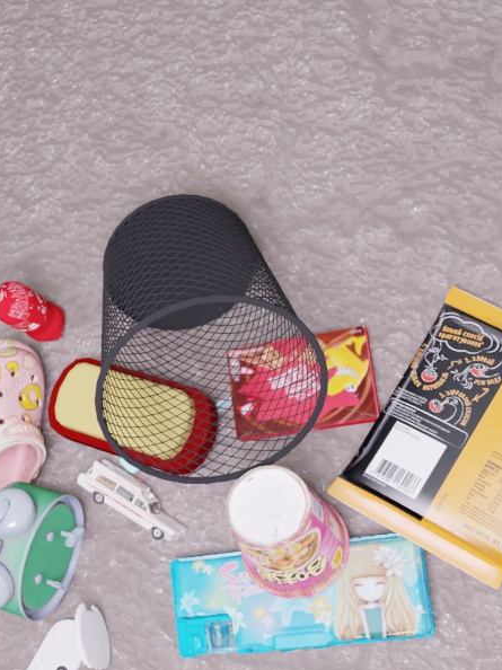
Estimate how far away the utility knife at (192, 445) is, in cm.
100.2
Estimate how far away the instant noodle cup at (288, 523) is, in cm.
87.6
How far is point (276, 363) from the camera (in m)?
0.956
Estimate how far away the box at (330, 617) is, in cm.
92.8
